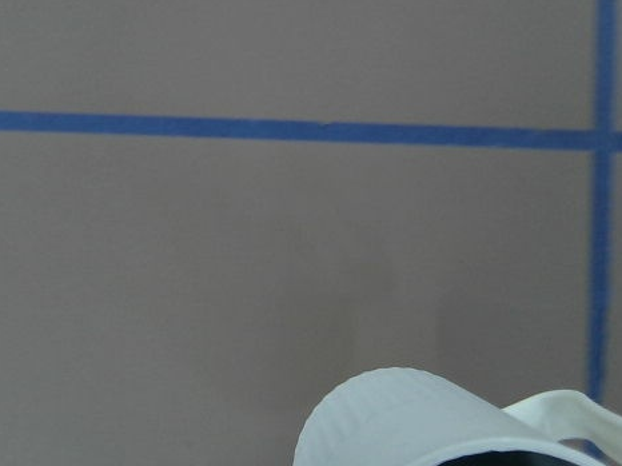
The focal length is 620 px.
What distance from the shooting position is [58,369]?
0.303m

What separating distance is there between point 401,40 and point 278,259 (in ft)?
0.396

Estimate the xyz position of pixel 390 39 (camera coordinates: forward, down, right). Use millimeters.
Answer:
(305, -93, 38)

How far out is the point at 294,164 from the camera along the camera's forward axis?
304 mm

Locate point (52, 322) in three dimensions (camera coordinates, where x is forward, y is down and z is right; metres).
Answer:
(0.303, 0.045, -0.129)

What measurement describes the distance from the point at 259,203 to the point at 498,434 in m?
0.182

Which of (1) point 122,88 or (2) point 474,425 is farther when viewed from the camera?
(1) point 122,88

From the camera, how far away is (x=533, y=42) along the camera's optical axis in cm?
30.6

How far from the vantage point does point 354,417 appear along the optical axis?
0.177m

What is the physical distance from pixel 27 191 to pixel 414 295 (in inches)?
7.81

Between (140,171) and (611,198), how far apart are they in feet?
0.747

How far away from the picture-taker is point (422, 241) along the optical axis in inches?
11.99

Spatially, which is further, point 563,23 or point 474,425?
point 563,23

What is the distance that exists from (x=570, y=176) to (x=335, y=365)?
5.68 inches

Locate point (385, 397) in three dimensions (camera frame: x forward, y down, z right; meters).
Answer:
(0.180, 0.048, 0.021)

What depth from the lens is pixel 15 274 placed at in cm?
30.3

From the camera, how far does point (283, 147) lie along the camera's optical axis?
30.4 centimetres

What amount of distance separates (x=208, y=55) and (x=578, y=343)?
22.7 centimetres

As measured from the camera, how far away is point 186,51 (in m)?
0.304

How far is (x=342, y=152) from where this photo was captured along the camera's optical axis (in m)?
0.304
